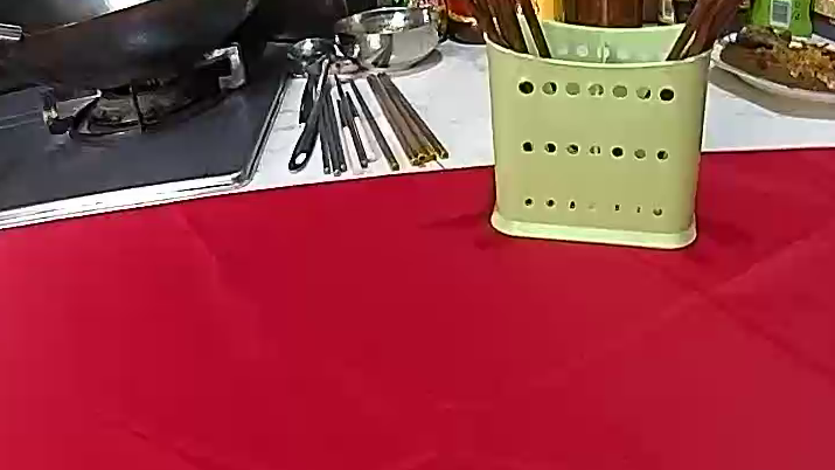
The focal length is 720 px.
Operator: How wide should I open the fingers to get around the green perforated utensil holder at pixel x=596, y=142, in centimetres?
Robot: 13.4
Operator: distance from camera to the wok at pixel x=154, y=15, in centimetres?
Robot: 58.7
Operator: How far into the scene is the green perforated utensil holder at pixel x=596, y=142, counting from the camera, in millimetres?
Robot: 437
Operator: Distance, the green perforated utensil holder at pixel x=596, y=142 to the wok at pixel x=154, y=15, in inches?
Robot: 16.6
